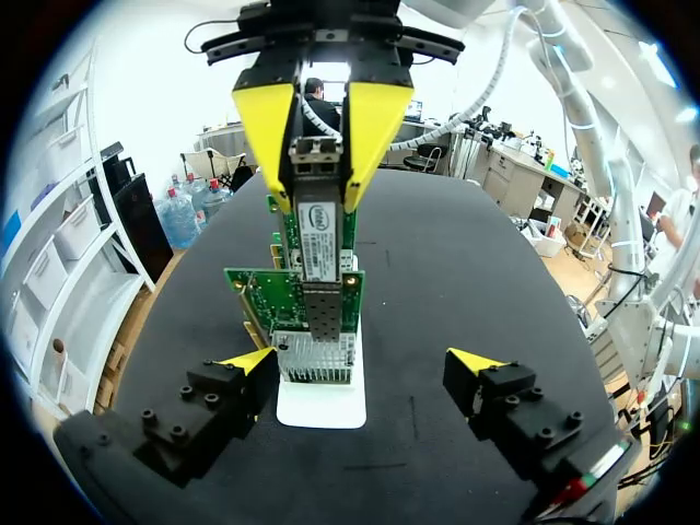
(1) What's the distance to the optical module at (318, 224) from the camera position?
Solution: approximately 78 mm
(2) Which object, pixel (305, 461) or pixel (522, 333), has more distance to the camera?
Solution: pixel (522, 333)
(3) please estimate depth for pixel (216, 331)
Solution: approximately 224 mm
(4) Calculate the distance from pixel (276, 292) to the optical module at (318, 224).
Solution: approximately 47 mm
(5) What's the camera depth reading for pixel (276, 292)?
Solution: approximately 106 mm
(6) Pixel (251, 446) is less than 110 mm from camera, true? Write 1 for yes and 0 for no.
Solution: 0
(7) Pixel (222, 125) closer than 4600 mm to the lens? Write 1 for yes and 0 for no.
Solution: 1
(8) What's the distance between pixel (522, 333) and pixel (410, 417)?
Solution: approximately 196 mm
